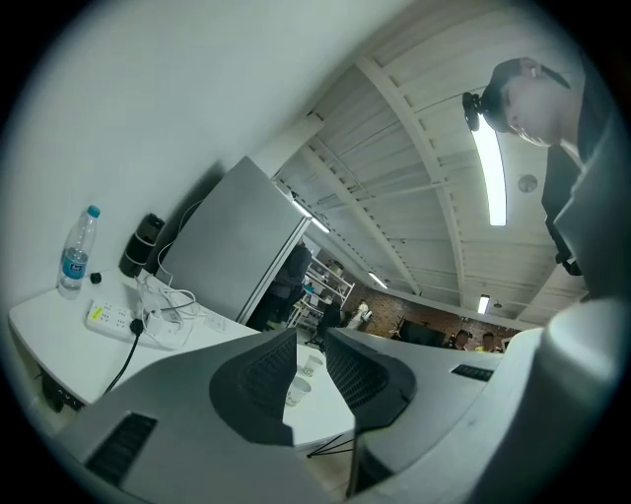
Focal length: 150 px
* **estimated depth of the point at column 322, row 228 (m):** 3.52
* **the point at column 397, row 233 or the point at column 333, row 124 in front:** point at column 333, row 124
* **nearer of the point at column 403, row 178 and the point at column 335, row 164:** point at column 403, row 178
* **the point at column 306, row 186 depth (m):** 3.19
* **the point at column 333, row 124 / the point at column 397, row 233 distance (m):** 2.32
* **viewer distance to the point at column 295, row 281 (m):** 1.55
